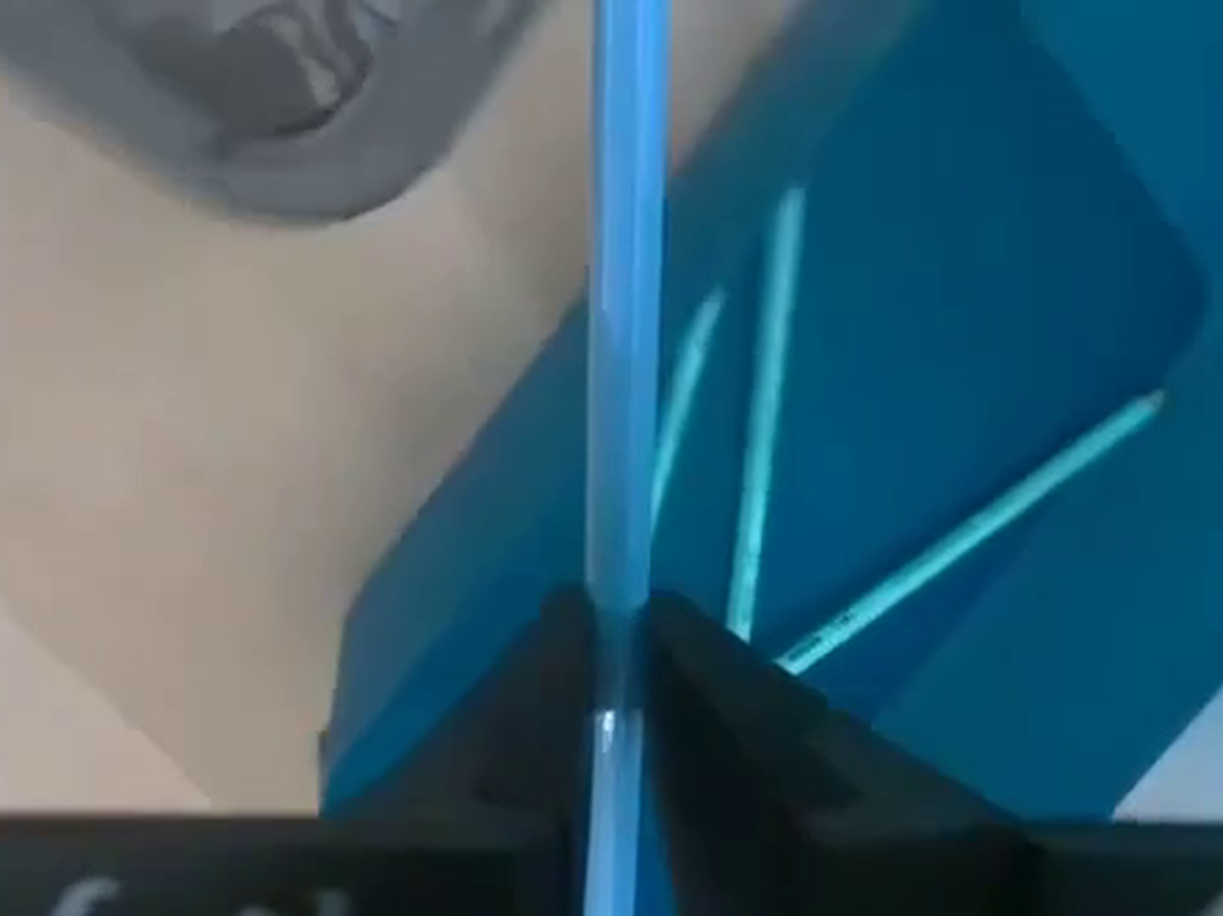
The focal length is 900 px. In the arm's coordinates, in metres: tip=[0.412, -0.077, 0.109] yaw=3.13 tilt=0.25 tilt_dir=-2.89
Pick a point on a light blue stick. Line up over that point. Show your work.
Light blue stick: pixel (1113, 430)
Where the gripper would land: (458, 427)
Gap right in the image ≈ 0.202 m
Gap up in the image ≈ -0.011 m
Image right, in the arm's axes = (cos(yaw), sin(yaw)) = (cos(3.13), sin(3.13)) = (-1.000, 0.012)
Image up, in the arm's axes = (-sin(yaw), cos(yaw)) = (-0.012, -1.000)
Move = gap right * image right + gap up * image up = 0.202 * (-1.000, 0.012) + (-0.011) * (-0.012, -1.000) = (-0.202, 0.013) m
New position = tip + move = (0.412, -0.077) + (-0.202, 0.013) = (0.210, -0.064) m
Length of the move = sqrt((-0.202)^2 + 0.013^2) = 0.202 m
Lined up before moving (within 0.02 m)? 0.202 >= 0.02, so no
